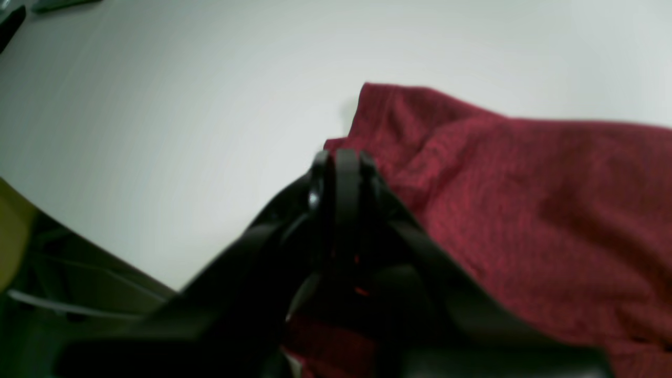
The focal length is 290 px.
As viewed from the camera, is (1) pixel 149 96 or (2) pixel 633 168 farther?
(1) pixel 149 96

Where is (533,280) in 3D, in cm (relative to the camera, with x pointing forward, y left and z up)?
(14.1, -9.5, -4.4)

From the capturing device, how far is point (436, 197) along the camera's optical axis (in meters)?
0.17

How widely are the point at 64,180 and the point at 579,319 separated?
0.43 meters

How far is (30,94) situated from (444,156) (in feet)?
1.70

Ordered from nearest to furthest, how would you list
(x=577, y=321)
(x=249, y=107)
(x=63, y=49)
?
(x=577, y=321) → (x=249, y=107) → (x=63, y=49)

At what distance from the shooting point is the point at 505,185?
158 mm

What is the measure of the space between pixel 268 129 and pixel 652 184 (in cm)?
23.5

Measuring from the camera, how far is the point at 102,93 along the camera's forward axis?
32.0cm

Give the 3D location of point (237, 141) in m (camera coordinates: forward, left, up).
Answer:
(0.234, 0.086, 0.042)

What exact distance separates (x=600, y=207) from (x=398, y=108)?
12.0 cm

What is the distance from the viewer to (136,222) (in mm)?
238

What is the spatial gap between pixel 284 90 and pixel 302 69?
23 millimetres

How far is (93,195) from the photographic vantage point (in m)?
0.27

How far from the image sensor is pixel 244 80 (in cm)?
25.7

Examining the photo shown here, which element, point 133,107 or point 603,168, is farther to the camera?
point 133,107

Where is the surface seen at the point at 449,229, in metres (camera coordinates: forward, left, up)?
(0.158, -0.060, -0.021)

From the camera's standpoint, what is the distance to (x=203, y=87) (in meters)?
0.27

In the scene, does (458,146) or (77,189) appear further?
(77,189)

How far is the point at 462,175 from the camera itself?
16.5cm

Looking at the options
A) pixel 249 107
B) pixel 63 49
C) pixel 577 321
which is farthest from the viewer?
pixel 63 49

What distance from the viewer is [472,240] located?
0.506 feet

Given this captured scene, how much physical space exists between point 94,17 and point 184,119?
0.27 metres
